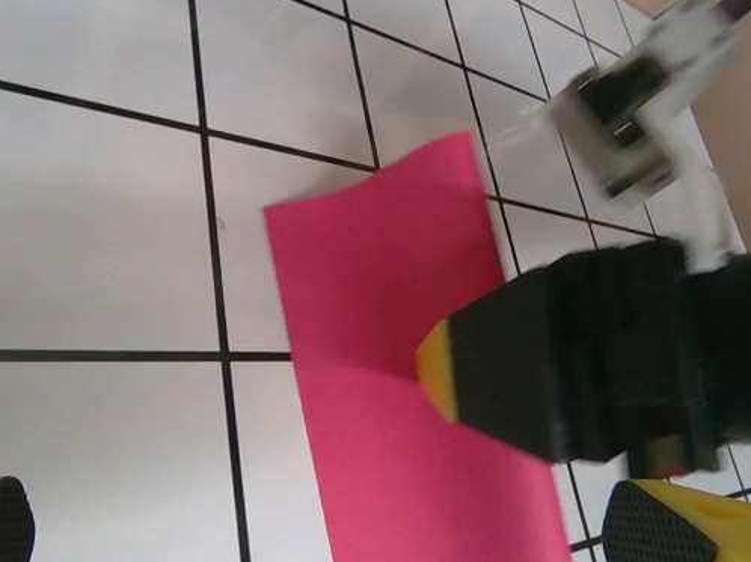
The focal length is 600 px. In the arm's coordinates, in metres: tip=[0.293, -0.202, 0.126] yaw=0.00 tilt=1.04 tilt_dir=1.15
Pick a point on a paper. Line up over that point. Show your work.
Paper: pixel (404, 439)
Going straight down, the gripper lands at: (95, 538)
Gap right in the picture ≈ 0.105 m
Gap up in the picture ≈ 0.039 m
Picture right, in the arm's axes = (cos(yaw), sin(yaw)) = (cos(0.00), sin(0.00)) = (1.000, 0.000)
Picture up, in the arm's axes = (-sin(yaw), cos(yaw)) = (0.000, 1.000)
Move = gap right * picture right + gap up * picture up = 0.105 * (1.000, 0.000) + 0.039 * (0.000, 1.000) = (0.105, 0.039) m
Target = tip + move = (0.293, -0.202) + (0.105, 0.039) = (0.398, -0.163) m
Length of the move = sqrt(0.105^2 + 0.039^2) = 0.112 m
Lined up before moving (within 0.02 m)? 0.112 >= 0.02, so no
